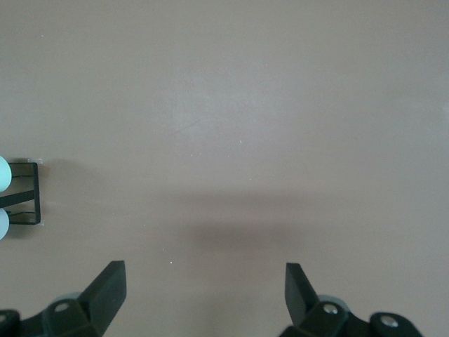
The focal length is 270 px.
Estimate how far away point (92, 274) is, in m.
0.591
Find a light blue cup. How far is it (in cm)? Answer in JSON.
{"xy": [5, 170], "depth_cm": 48.1}
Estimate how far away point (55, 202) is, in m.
0.575
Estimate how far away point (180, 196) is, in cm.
57.0
